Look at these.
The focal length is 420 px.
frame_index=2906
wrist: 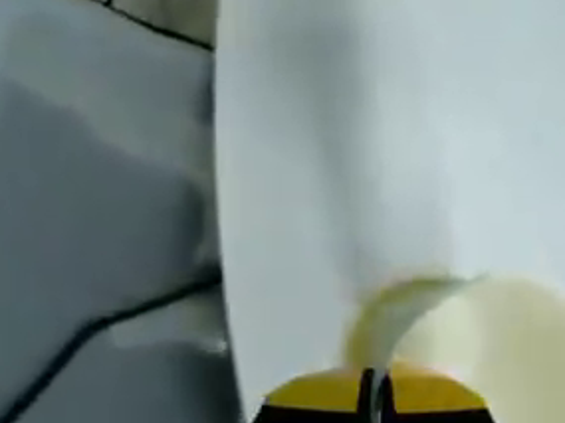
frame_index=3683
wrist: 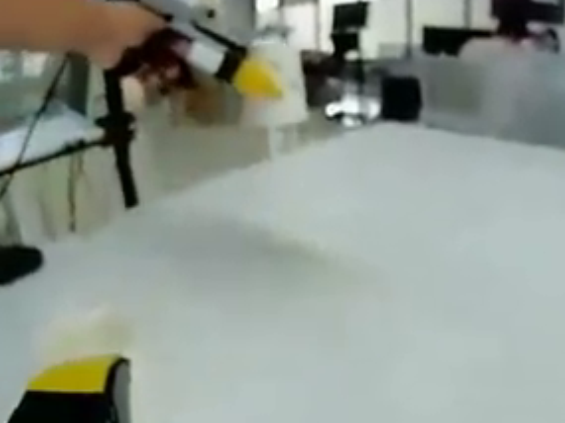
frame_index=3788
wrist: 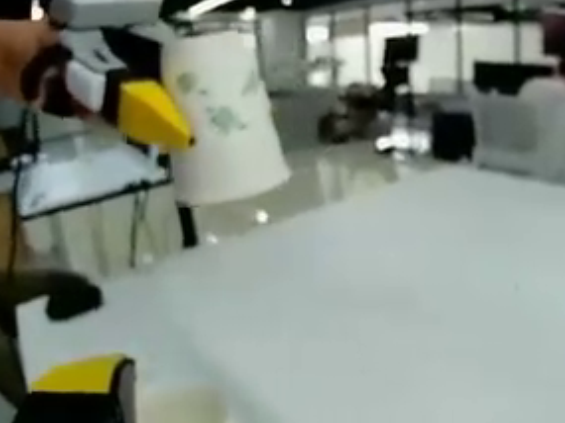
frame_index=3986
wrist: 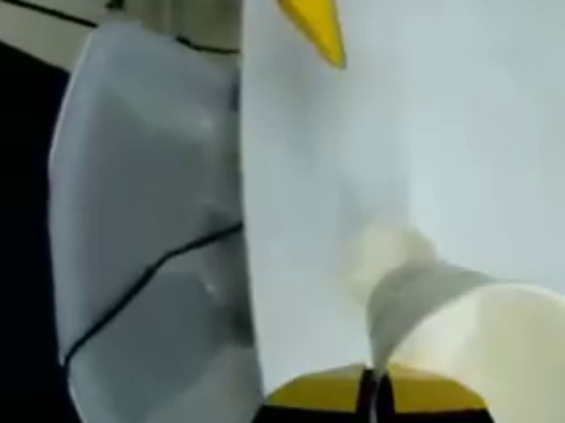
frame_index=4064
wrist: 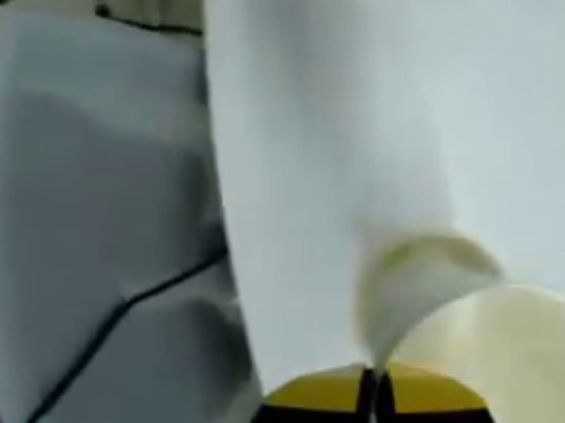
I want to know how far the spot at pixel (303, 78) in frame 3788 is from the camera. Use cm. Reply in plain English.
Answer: Its depth is about 569.7 cm.
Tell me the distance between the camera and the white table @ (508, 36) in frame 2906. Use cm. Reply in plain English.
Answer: Its depth is about 25.3 cm.
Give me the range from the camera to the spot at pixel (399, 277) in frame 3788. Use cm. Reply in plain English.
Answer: 60.2 cm or so.
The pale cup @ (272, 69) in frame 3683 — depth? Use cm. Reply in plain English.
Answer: 39.0 cm.
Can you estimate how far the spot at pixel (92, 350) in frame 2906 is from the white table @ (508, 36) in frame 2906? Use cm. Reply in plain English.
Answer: Best guess: 35.2 cm.
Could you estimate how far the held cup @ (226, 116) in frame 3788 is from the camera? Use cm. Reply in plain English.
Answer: It's roughly 20.0 cm from the lens.
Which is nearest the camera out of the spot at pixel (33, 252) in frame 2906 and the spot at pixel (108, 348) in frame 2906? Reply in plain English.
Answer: I'd say the spot at pixel (33, 252) in frame 2906.
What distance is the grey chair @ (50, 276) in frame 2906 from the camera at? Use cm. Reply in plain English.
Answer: About 21.3 cm from the camera.
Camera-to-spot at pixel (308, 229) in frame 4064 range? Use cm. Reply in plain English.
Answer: About 29.3 cm.
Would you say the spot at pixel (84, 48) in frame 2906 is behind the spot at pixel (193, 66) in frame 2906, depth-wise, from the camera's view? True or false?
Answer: False.
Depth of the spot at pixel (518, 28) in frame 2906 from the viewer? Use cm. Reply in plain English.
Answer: 25.2 cm.
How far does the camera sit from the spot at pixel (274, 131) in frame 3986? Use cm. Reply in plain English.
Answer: Looks like 41.1 cm.
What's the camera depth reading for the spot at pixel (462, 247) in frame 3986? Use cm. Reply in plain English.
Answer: 37.9 cm or so.
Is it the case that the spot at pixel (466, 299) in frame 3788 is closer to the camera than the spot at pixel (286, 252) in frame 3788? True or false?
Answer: True.
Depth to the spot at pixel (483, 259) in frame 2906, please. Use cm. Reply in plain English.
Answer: The camera is 23.9 cm from the spot at pixel (483, 259) in frame 2906.
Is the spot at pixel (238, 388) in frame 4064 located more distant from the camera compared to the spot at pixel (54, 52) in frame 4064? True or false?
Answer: True.
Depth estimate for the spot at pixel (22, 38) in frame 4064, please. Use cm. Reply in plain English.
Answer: About 20.3 cm from the camera.
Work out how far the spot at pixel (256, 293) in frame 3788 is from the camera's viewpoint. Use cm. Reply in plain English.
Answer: Approximately 60.2 cm.
